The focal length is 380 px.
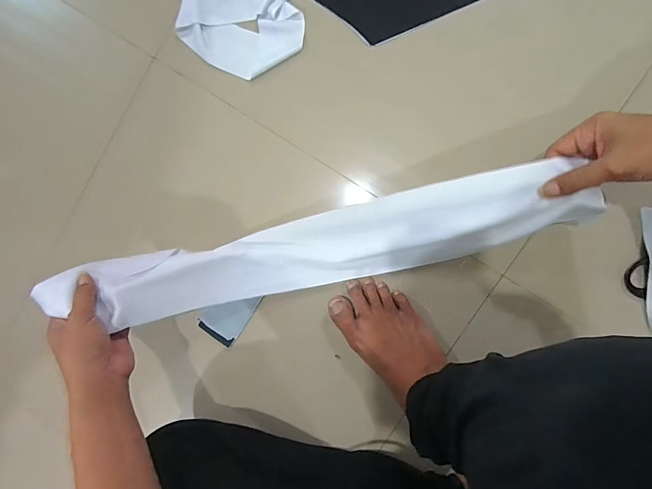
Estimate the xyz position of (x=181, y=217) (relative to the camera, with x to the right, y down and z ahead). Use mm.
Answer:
(-219, -41, 569)

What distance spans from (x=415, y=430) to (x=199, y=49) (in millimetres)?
581

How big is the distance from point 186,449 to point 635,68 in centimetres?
75.0

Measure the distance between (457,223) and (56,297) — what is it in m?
0.505

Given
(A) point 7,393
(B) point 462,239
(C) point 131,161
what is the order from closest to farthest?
(B) point 462,239 → (C) point 131,161 → (A) point 7,393

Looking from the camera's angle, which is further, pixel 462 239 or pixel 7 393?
pixel 7 393

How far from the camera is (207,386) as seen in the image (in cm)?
58.4

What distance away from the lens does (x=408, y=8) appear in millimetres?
491

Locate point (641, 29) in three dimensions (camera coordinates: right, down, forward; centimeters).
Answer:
(39.7, -27.1, 47.4)

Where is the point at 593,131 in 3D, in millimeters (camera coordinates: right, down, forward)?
(268, -113, 378)

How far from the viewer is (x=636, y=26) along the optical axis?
47.4cm

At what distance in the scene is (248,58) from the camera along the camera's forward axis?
53.3 cm

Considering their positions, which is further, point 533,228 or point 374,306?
point 374,306

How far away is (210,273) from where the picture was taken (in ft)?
1.751

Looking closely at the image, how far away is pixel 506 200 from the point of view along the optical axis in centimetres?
43.9

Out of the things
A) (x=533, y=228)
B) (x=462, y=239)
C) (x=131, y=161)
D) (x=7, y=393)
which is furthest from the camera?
(x=7, y=393)

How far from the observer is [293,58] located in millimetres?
534

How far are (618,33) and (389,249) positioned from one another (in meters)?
0.396

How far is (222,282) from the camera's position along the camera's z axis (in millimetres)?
541

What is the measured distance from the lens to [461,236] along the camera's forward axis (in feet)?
1.576

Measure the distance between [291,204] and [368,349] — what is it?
235 mm

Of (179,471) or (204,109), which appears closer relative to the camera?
(179,471)

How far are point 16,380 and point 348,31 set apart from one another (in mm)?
823
